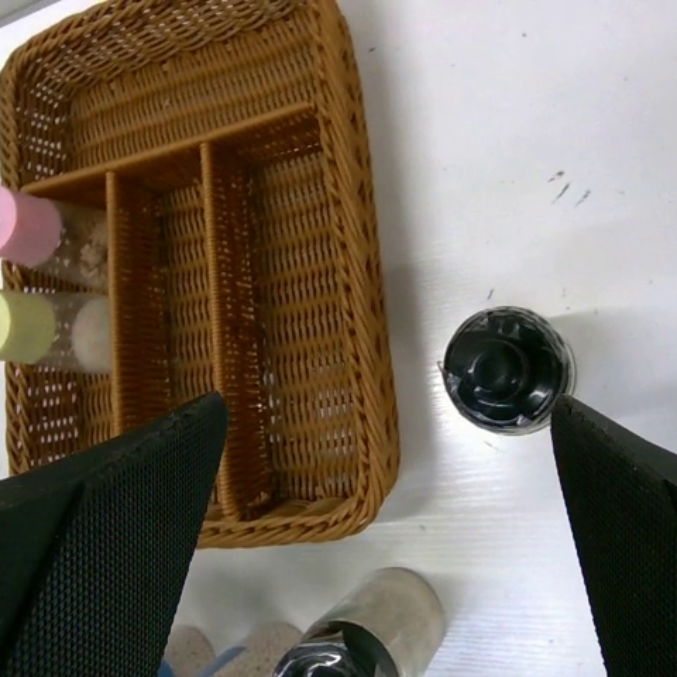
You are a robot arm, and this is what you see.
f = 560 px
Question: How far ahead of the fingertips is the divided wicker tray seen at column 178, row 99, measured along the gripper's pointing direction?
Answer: About 35.4 centimetres along the axis.

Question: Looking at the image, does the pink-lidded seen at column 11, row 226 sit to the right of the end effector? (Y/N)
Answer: N

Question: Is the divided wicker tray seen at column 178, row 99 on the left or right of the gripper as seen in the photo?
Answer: Pretty sure it's left.

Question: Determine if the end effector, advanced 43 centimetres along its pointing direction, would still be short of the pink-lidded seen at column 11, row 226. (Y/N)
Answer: N

